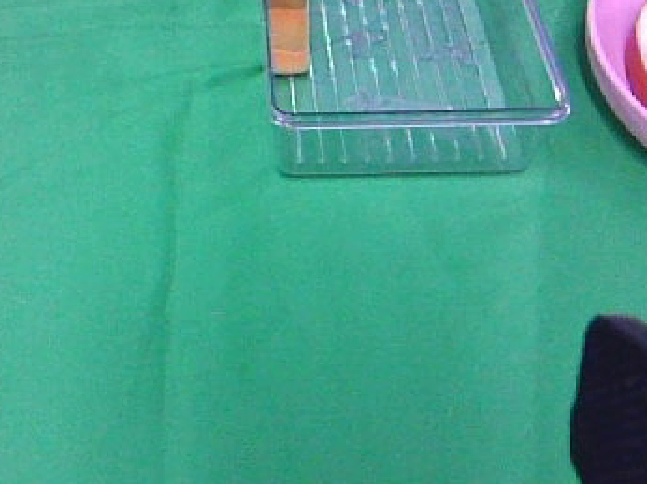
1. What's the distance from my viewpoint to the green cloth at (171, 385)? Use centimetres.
38.2
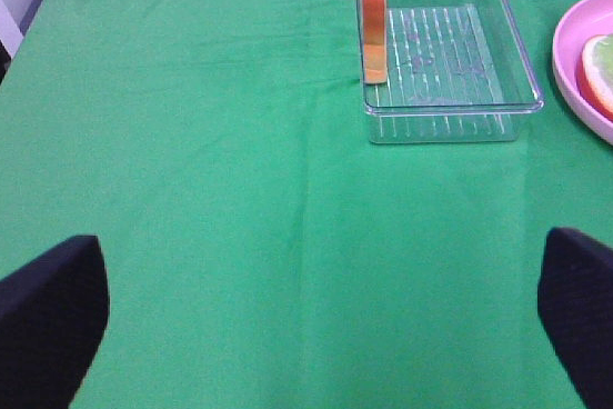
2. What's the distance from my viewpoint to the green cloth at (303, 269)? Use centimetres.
38.2
